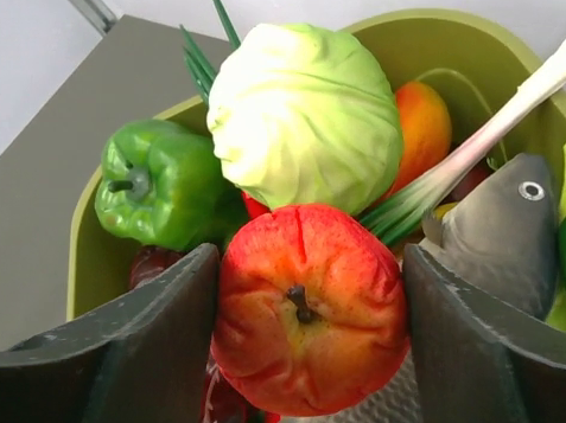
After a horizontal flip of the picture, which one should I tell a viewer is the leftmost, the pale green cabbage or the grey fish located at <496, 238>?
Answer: the grey fish
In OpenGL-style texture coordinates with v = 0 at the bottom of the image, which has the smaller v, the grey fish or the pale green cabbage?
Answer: the grey fish
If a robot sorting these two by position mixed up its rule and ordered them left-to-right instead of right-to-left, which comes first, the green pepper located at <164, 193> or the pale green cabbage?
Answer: the green pepper
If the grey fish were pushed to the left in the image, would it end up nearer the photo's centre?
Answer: yes
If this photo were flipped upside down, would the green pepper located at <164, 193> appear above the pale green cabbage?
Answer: yes
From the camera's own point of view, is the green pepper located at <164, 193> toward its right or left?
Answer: left
